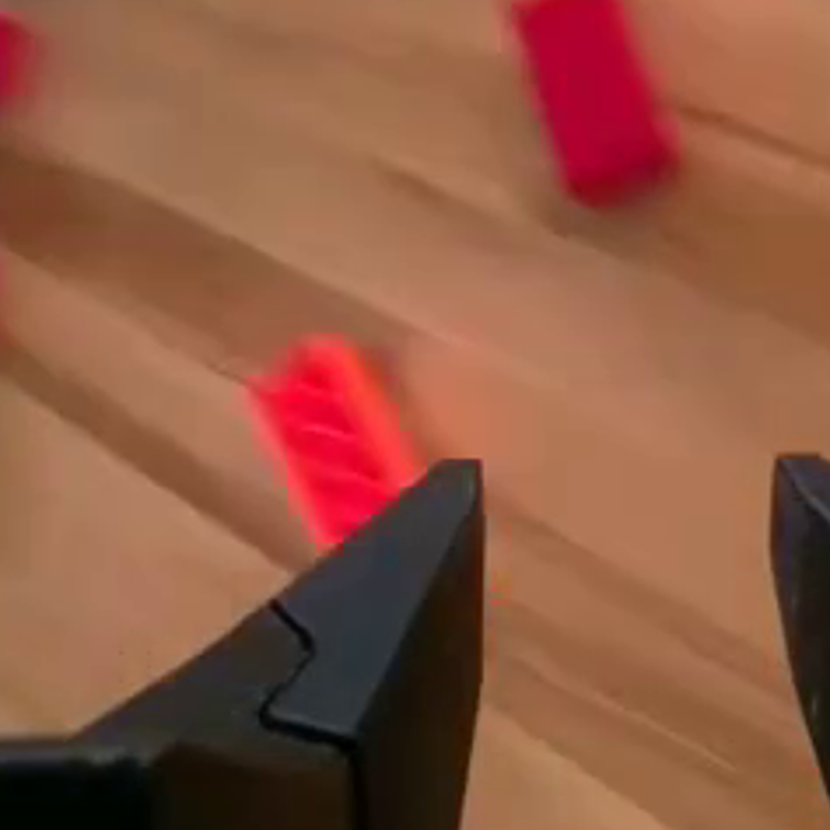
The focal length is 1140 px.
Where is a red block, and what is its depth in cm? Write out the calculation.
Location: (586, 64)
Opposite edges: (539, 102), (642, 67)
Apparent span = √((642 - 539)² + (102 - 67)²) = 109 px
Physical span ≈ 3.1 cm
Depth = focal length · physical span / apparent span = 1140 · 3.1 / 109 = 32.4 cm
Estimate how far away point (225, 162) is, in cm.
40.2
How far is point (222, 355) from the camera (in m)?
0.387
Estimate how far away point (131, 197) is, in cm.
41.9
